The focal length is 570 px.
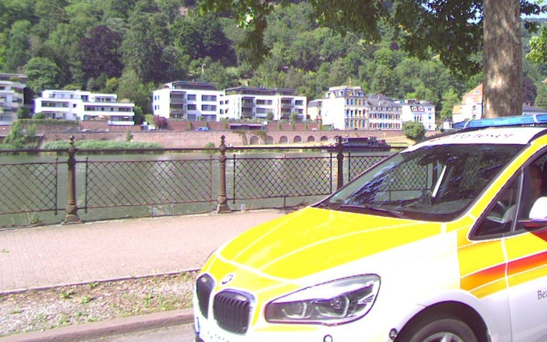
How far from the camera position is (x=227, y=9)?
29.2 feet

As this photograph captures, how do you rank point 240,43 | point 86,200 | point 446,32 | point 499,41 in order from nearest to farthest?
point 499,41 → point 86,200 → point 240,43 → point 446,32

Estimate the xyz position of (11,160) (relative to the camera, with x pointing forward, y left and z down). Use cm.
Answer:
(875, 388, -16)

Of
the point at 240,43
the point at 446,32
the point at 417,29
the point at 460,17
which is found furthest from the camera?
the point at 446,32

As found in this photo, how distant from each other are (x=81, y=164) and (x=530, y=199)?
726cm

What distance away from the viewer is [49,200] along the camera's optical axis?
9.02m

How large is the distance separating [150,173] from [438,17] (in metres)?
9.42

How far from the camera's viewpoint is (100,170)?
927 cm

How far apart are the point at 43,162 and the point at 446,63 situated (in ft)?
39.0

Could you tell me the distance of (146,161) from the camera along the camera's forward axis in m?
9.59

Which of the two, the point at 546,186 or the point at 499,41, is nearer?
the point at 546,186

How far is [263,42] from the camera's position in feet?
32.4

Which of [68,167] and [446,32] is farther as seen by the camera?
[446,32]

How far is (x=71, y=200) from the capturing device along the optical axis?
905cm

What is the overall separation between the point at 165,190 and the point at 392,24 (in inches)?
417

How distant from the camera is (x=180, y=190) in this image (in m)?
9.88

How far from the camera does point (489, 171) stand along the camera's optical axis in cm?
522

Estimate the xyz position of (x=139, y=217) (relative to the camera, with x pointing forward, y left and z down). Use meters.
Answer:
(9.19, 2.09, 0.70)

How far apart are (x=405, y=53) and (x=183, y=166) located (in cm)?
1024

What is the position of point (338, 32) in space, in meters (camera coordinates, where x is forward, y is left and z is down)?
(18.26, -2.13, -4.33)

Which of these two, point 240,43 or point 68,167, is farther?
point 240,43

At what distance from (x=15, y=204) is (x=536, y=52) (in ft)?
63.9

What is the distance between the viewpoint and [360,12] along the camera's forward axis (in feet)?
45.5
